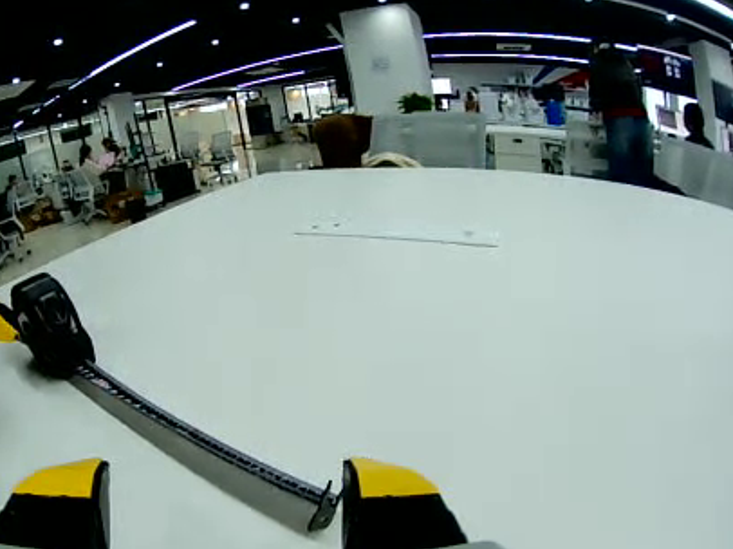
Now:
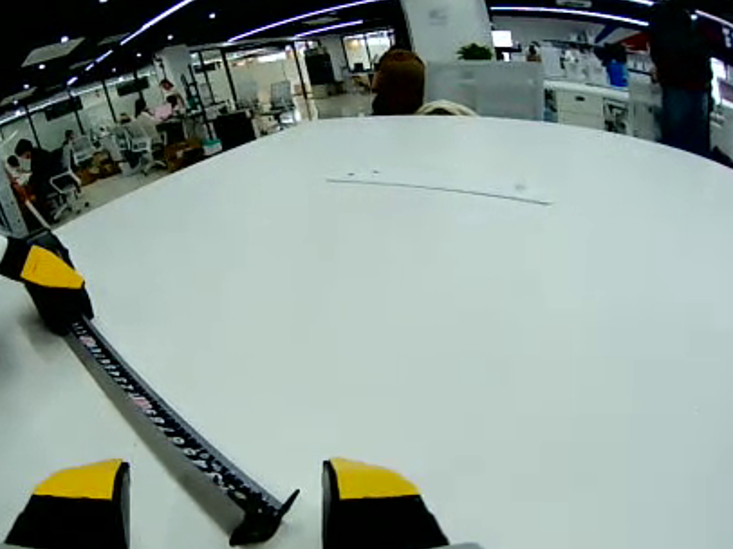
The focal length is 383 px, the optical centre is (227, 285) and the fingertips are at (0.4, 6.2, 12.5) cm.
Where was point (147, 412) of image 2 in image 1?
[179, 438]
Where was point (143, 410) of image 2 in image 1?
[178, 437]
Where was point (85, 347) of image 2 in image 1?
[97, 386]
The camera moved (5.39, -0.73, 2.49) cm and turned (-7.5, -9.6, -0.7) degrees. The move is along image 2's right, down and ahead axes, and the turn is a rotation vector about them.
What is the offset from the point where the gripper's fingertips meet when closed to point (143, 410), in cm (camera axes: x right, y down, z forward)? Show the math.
In image 1: (178, 437)
Lens distortion: small
Without the rotation = (178, 437) rotated by (7.5, 9.6, 0.7) degrees = (242, 380)
Shift in x = 242 - 143 = 99 px
Pixels from centre = 242 - 227 = 15 px
Depth = (focal length * move right - pixels from centre * move ahead) / shift = (383 * 5.39 - 15 * 2.49) / 99 = (2064.37 - 37.35) / 99 = 2027.02 / 99 = 20.5 cm
Right of the camera: about -4.8 cm
Down from the camera: about 7.0 cm
From the fingertips = (right, down, depth) - fingertips = (-4.8, 7.0, 20.5) - (0.4, 6.2, 12.5) = (-5.2, 0.8, 8.0) cm
Between the fingers? no
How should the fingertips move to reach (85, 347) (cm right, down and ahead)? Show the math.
In image 1: (97, 386)
Lens distortion: small
Without the rotation = (97, 386) rotated by (7.5, 9.6, 0.7) degrees = (167, 330)
Shift in x = 167 - 85 = 82 px
Pixels from centre = 167 - 227 = -60 px
Depth = (focal length * move right - pixels from centre * move ahead) / shift = (383 * 5.39 - (-60) * 2.49) / 82 = (2064.37 - (-149.4)) / 82 = 2213.77 / 82 = 27.0 cm
Right of the camera: about -10.6 cm
Down from the camera: about 4.6 cm
From the fingertips = (right, down, depth) - fingertips = (-10.6, 4.6, 27.0) - (0.4, 6.2, 12.5) = (-11.0, -1.6, 14.5) cm
Between the fingers? no
